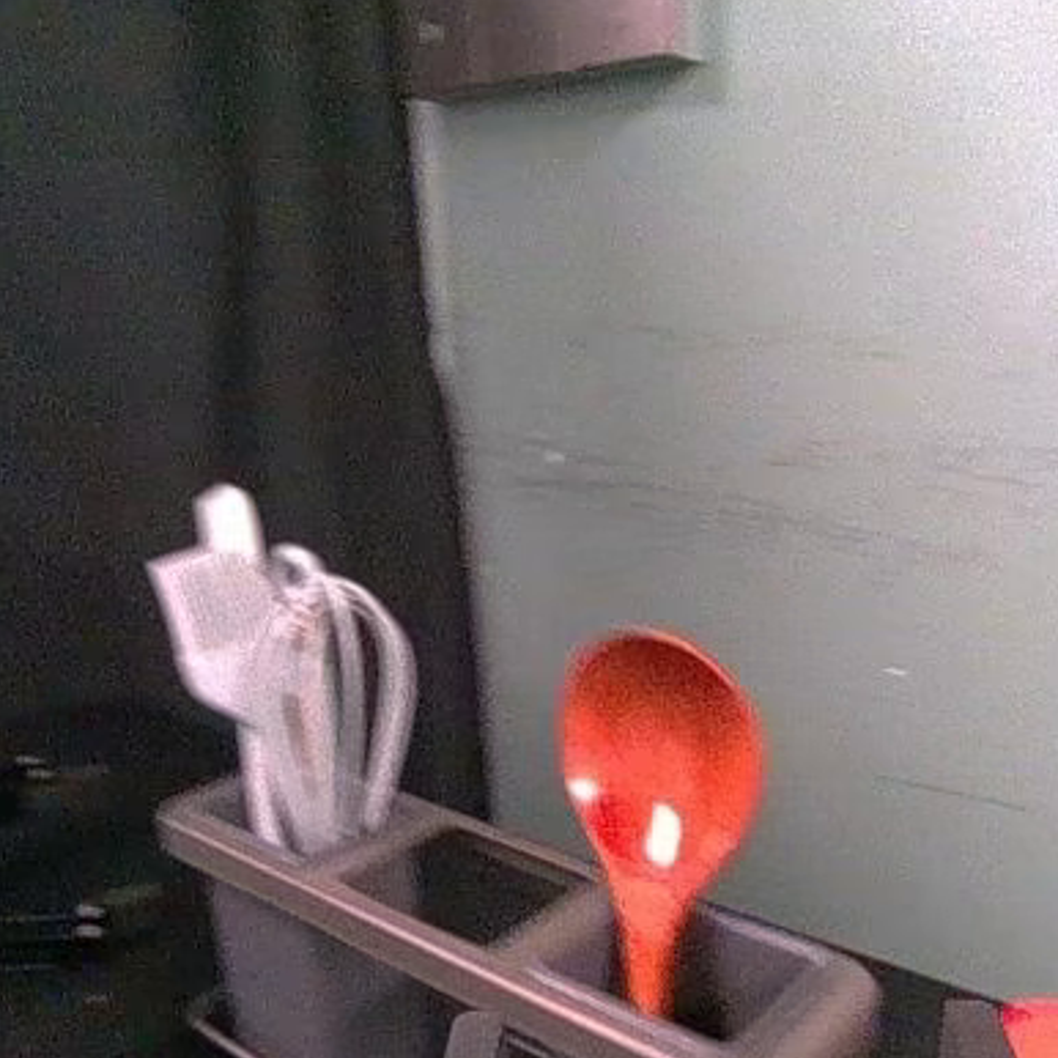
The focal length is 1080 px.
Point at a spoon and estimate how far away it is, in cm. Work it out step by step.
Position in the image: (661, 730)
Endpoints: (582, 823), (749, 823)
Span in the image = 749 - 582 = 167 px
True span ≈ 4.6 cm
Distance = focal length · true span / span in the image = 1080 · 4.6 / 167 = 29.7 cm
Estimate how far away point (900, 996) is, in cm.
51.6
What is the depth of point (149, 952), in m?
0.550
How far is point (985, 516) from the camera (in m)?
0.758
